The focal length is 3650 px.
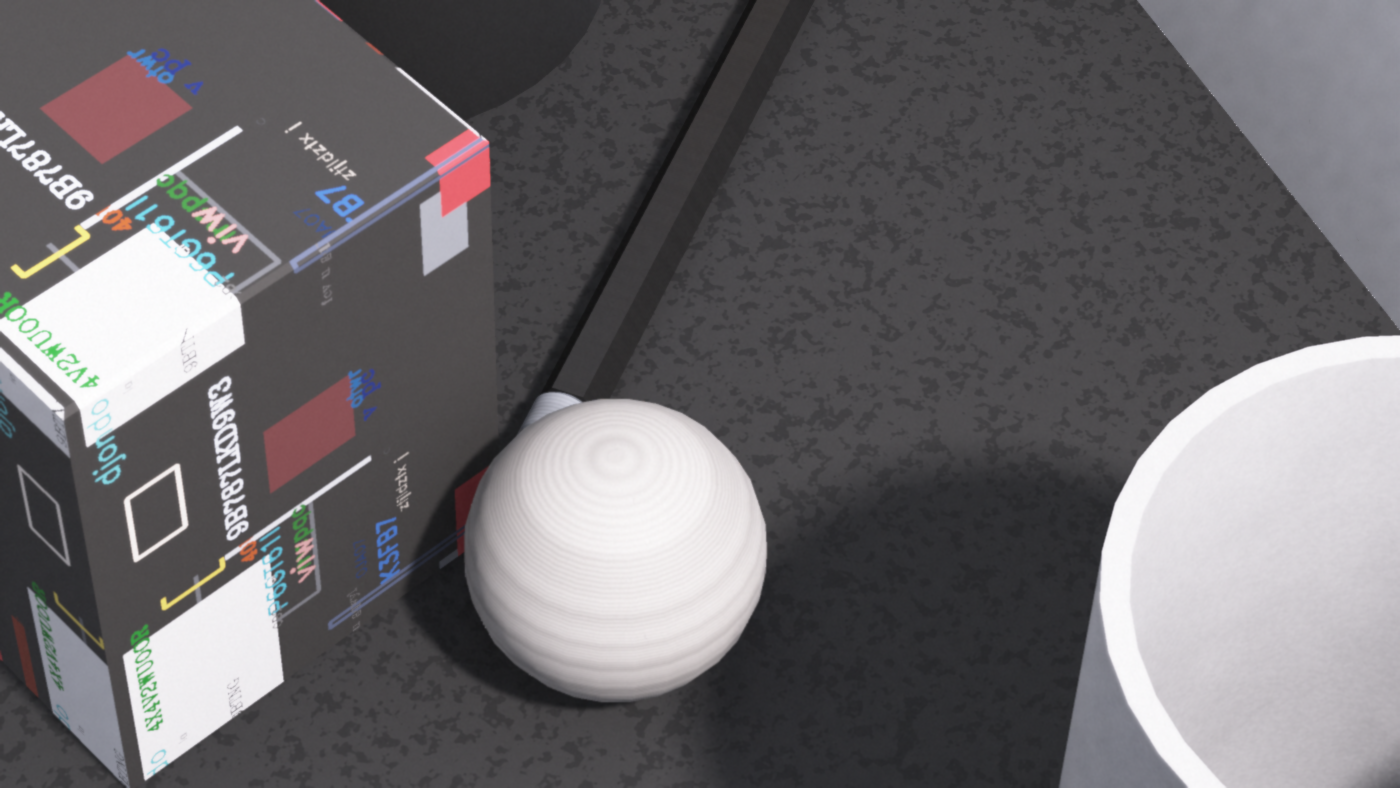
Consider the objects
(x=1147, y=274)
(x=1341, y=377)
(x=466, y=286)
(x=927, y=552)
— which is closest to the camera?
(x=1341, y=377)

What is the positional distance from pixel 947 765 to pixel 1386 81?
116mm

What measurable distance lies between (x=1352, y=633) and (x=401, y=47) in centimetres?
17.6

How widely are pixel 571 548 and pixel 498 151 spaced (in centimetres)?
10.7

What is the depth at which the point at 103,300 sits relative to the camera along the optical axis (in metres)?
0.427

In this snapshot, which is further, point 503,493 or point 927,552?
point 927,552

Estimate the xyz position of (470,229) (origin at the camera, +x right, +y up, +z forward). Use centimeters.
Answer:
(-2.9, 2.0, 45.4)

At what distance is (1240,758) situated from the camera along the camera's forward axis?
46.1cm

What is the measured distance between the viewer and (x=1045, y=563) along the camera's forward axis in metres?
0.505

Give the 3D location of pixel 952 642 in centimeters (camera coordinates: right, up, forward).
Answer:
(3.4, -3.4, 49.7)

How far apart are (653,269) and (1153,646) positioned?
0.127 m

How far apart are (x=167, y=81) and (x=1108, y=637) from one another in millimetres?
145

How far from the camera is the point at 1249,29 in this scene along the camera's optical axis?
54.4 cm

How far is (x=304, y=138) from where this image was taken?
44.4cm

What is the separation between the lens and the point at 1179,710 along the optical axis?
0.444 metres

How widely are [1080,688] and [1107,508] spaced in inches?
4.58

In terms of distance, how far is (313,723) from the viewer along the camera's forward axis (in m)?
0.486

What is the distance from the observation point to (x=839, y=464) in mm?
515

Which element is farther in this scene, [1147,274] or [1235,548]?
[1147,274]

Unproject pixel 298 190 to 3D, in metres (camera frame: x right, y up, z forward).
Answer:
(-0.048, 0.024, 0.439)

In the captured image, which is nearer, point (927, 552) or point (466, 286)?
point (466, 286)

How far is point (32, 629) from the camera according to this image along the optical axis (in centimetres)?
47.1

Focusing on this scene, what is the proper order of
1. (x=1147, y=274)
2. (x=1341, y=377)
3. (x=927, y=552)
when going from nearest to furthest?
(x=1341, y=377)
(x=927, y=552)
(x=1147, y=274)
